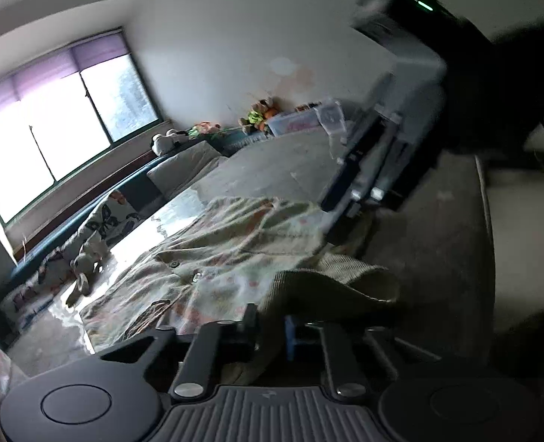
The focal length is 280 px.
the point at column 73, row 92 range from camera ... 2048 millimeters.
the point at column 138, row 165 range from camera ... 2149 millimeters.
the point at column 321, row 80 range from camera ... 1728 millimeters.
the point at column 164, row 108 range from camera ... 2751 millimeters.
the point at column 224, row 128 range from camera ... 2455 millimeters.
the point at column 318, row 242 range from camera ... 251 millimeters.
